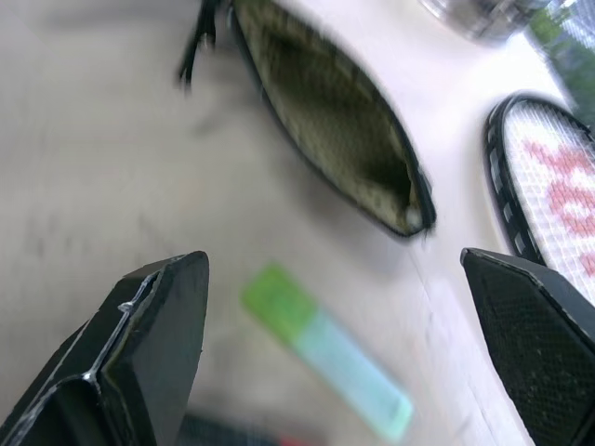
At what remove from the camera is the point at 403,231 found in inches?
7.16

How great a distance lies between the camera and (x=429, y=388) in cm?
19.4

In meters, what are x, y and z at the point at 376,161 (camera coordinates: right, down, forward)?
(0.045, -0.033, 0.198)

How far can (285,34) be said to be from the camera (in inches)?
7.51

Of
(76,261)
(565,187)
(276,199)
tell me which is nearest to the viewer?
(76,261)

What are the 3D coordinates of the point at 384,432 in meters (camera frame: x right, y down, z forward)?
(0.044, 0.100, 0.174)

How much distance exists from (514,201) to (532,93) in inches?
6.40

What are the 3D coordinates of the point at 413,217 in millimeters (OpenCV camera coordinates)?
(61, -3, 184)

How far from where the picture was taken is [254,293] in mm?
175

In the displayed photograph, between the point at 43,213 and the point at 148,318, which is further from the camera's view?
the point at 43,213

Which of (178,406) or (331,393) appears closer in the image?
(178,406)

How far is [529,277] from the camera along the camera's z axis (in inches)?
2.86

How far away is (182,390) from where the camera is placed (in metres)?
0.07

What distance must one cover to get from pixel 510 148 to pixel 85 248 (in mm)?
325

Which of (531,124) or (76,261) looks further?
(531,124)

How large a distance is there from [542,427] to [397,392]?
0.13 m

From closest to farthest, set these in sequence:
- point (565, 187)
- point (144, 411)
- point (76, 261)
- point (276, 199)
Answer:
point (144, 411), point (76, 261), point (276, 199), point (565, 187)

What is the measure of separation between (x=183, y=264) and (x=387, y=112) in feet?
0.51

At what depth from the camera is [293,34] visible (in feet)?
0.63

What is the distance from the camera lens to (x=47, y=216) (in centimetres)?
15.6

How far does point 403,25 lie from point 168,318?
1.247 feet

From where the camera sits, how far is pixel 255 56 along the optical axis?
0.611ft

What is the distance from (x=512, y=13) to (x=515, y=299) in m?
0.48
